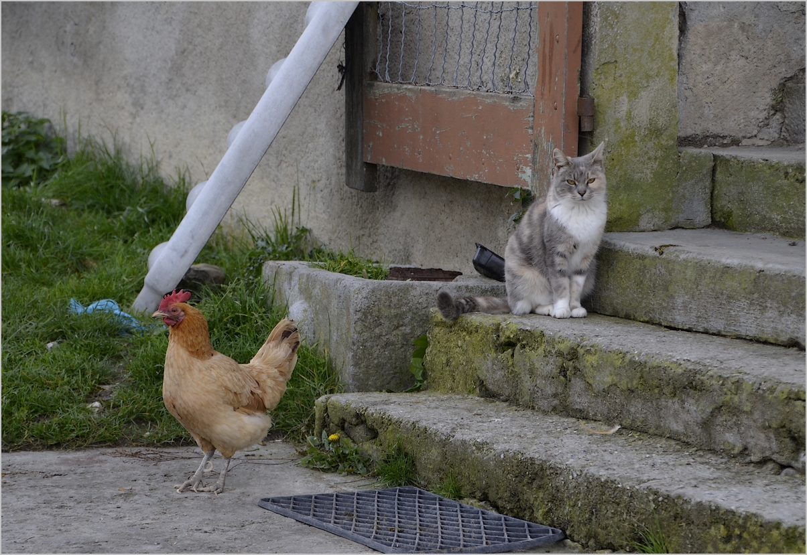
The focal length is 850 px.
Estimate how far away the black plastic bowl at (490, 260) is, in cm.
460.2
